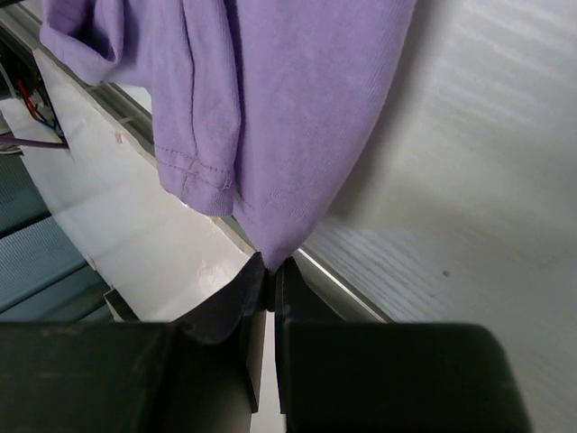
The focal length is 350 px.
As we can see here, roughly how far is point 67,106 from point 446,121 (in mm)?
356

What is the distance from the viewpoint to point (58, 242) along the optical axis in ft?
12.086

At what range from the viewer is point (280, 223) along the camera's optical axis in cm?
12.3

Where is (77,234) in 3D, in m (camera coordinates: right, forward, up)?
(-0.456, 0.757, -0.026)

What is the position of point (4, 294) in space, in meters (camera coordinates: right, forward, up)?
(-2.865, 3.521, -0.733)

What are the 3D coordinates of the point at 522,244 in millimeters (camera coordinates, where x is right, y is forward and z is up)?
(63, 94, -6)

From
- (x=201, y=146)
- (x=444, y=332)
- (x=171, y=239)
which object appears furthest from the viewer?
(x=171, y=239)

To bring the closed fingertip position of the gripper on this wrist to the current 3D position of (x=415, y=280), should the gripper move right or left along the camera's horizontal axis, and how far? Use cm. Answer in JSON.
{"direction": "right", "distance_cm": 5.3}

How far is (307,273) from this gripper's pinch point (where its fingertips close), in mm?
37

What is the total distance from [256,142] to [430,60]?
0.060 meters

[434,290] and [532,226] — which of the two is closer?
[532,226]

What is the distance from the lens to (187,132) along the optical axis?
14.2 cm

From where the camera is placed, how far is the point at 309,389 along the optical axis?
0.033 metres

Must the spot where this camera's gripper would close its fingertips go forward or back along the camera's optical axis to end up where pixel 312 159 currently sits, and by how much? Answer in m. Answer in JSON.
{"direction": "back", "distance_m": 0.039}

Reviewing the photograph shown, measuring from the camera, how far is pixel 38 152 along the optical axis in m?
0.594

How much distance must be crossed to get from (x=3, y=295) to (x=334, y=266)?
14.714ft

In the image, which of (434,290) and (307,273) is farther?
(307,273)

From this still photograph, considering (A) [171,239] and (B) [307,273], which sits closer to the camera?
(B) [307,273]

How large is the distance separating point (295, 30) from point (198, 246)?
0.644ft

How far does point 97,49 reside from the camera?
199mm

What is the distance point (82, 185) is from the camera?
460mm

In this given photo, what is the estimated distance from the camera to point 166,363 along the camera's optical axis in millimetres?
34

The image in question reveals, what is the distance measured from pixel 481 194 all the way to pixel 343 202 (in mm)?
51

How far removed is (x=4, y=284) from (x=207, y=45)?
4.438 metres

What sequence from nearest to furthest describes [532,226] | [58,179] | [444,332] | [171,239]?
[444,332], [532,226], [171,239], [58,179]

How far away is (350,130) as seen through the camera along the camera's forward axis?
10.2cm

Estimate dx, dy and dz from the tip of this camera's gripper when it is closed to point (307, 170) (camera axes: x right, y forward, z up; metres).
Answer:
(0.012, -0.037, 0.033)
